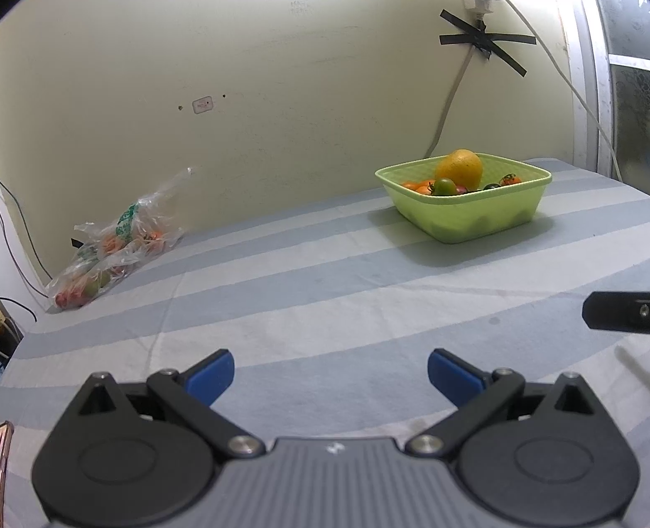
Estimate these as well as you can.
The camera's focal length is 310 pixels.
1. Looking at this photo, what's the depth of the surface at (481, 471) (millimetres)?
44 millimetres
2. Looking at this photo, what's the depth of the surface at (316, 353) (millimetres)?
207 millimetres
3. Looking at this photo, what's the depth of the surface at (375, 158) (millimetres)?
507 millimetres
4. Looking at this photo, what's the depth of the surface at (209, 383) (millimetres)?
108 millimetres
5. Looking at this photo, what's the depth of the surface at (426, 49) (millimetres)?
414 millimetres
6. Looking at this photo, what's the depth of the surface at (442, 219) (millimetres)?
268 millimetres
